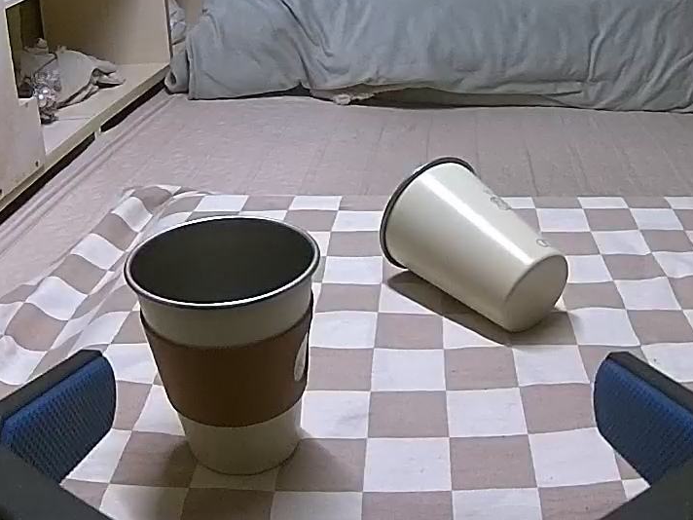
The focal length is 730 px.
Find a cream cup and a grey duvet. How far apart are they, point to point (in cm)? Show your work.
Cream cup: at (474, 242), depth ≈ 42.9 cm
Grey duvet: at (630, 3), depth ≈ 113.1 cm
Difference across the image ≈ 51.7 cm
Depth difference = 113.1 - 42.9 = 70.2 cm
Straight-line distance = √(difference across the image² + depth difference²) = √(51.7² + 70.2²) = 87.2 cm
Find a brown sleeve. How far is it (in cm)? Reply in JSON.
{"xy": [227, 383], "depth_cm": 29.1}
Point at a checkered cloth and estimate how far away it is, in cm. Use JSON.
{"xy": [454, 412], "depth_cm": 36.3}
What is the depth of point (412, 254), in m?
0.460
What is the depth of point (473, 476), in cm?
31.8
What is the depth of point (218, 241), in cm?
34.1
